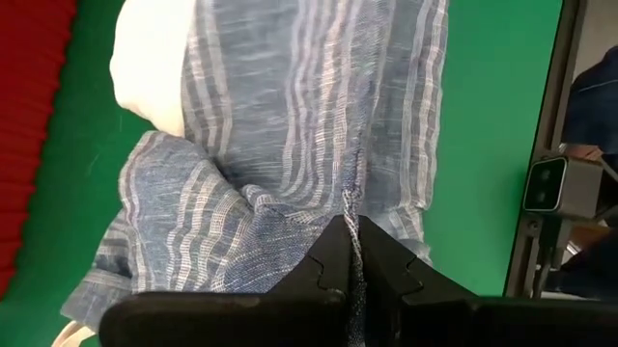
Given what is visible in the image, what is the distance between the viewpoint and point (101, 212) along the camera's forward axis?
346mm

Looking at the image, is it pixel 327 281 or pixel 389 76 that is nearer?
pixel 327 281

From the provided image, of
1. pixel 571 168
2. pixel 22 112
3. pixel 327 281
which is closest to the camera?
pixel 327 281

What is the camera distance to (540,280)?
268mm

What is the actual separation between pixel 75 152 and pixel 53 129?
44mm

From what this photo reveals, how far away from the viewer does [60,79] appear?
37.6cm

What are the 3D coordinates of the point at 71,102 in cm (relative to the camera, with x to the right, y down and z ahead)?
(-28.7, -8.9, 37.0)

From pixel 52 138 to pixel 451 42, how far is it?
1.512 ft

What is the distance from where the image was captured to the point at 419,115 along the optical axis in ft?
0.945

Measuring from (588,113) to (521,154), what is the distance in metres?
0.071

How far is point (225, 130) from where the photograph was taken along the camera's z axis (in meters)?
0.286

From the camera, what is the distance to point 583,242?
0.257 metres

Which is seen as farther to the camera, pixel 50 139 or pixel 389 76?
pixel 50 139

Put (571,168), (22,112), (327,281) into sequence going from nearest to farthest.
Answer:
1. (327,281)
2. (571,168)
3. (22,112)

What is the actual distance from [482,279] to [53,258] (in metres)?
0.450

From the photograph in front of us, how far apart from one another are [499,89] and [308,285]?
319mm

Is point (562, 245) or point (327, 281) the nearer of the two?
point (327, 281)

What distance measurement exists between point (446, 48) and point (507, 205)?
16.4 cm

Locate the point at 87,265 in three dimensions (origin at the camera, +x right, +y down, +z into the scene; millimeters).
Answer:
(-247, 98, 340)

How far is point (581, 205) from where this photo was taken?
0.228m

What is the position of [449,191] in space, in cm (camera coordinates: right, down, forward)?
(13.1, 1.4, 29.5)

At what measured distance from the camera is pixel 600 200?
0.776ft

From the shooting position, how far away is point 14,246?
35.0 centimetres
